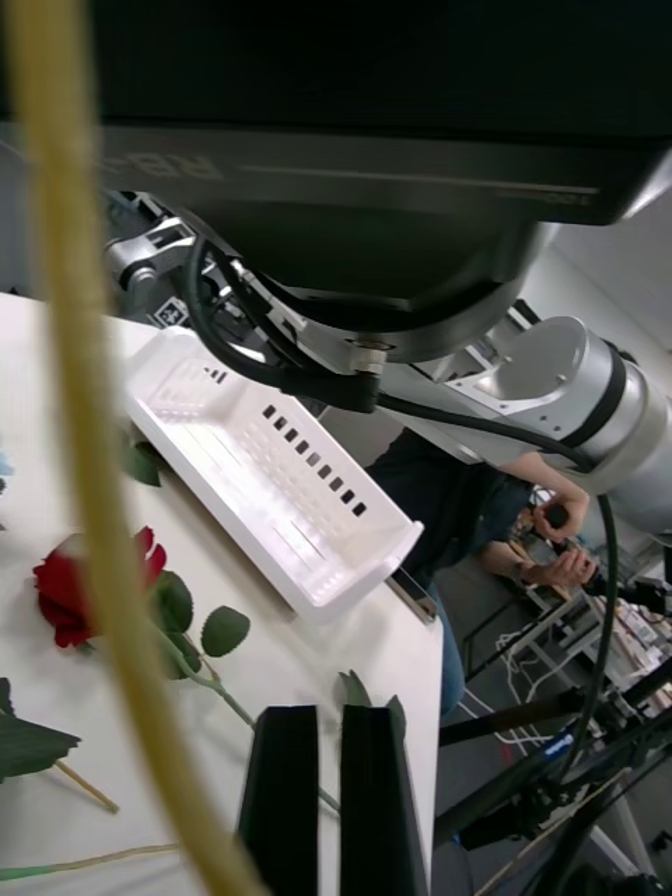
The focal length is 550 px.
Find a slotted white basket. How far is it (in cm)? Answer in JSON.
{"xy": [294, 501], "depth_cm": 80.2}
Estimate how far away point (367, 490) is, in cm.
79.3
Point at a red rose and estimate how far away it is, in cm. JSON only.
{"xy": [59, 585], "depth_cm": 34.7}
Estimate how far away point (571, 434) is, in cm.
27.0
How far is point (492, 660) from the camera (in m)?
3.123
